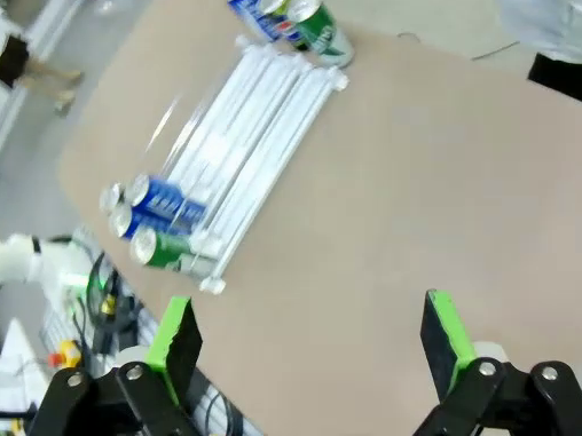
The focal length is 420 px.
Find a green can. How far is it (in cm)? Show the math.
Position in the image: (327, 40)
Edge pixels: (307, 40), (334, 20)
Size in the image = √((334 - 307)² + (40 - 20)²) = 34 px
True size ≈ 4.8 cm
Distance from the camera = focal length · true size / size in the image = 420 · 4.8 / 34 = 59.3 cm
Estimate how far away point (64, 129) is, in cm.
282.9
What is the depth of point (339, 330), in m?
0.514
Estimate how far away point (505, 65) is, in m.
1.425
